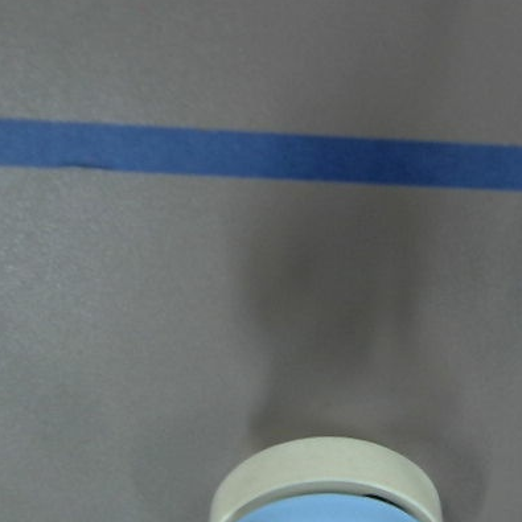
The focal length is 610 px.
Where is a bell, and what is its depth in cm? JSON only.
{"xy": [325, 501], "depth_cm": 15.1}
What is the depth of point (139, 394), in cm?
16.7
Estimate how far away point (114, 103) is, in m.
0.130
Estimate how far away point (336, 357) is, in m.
0.163
